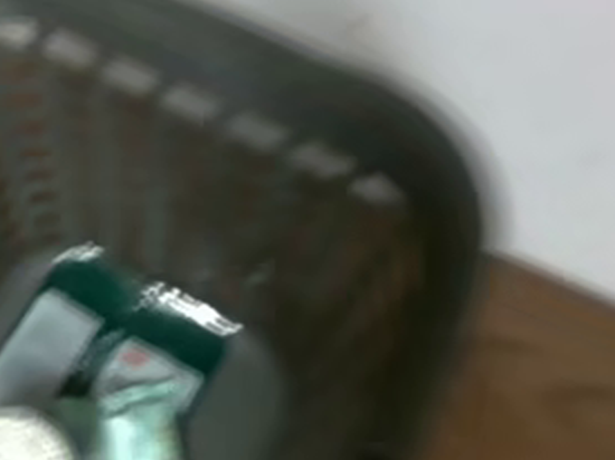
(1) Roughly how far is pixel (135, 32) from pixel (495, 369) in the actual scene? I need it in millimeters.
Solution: around 394mm
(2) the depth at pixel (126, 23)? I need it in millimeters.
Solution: around 340mm
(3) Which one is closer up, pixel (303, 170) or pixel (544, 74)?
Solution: pixel (303, 170)
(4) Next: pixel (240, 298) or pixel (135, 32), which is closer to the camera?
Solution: pixel (135, 32)
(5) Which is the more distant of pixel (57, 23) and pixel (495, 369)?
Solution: pixel (495, 369)
